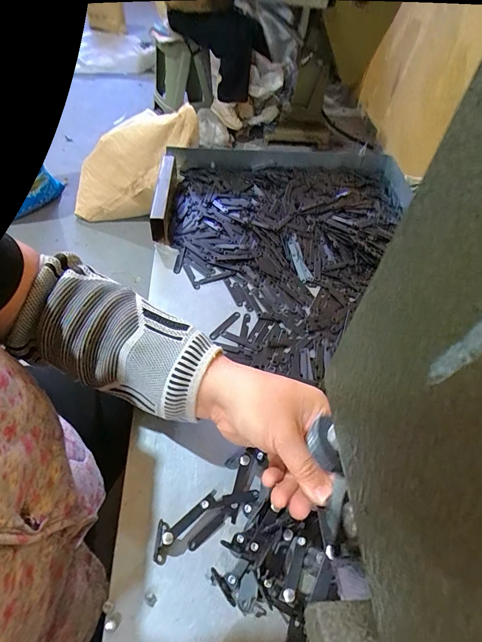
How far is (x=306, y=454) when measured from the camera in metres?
0.26

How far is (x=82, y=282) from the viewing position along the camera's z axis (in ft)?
1.08

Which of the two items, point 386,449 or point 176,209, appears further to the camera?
point 176,209

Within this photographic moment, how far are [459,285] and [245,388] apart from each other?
0.742ft

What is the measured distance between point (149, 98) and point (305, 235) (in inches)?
96.62

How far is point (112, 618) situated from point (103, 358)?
19.2 centimetres

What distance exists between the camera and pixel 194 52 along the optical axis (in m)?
2.26

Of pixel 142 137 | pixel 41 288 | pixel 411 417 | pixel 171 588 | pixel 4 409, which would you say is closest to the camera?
pixel 411 417

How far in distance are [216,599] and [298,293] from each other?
1.088ft

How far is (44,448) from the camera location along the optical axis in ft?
0.94

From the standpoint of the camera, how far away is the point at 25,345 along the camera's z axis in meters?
0.33

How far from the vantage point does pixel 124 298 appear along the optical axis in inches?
12.99

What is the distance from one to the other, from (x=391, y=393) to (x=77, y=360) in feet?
0.95

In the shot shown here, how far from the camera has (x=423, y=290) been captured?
72mm

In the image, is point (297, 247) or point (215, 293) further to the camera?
point (297, 247)

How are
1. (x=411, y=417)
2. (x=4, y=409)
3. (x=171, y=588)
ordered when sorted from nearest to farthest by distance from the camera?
(x=411, y=417) < (x=4, y=409) < (x=171, y=588)

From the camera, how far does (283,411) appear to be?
0.27 metres

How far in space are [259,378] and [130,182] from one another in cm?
158.5

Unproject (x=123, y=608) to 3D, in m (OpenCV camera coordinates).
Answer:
(-0.086, 0.212, 0.272)

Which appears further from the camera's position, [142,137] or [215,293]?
[142,137]

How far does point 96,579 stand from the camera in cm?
38.8

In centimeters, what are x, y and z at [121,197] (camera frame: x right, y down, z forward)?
(-54.0, -55.6, 167.1)

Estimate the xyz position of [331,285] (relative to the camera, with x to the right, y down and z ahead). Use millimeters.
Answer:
(120, -47, 491)
